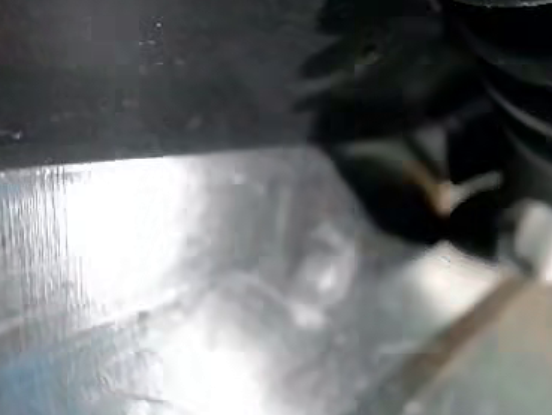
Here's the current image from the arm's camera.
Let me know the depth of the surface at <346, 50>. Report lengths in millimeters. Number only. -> 145
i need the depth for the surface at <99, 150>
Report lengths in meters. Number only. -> 0.102
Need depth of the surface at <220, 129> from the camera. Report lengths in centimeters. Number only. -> 12.0
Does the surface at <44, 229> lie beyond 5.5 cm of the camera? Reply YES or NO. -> YES
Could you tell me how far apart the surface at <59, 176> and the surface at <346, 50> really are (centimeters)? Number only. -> 9.3
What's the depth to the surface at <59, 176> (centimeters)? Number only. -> 9.7
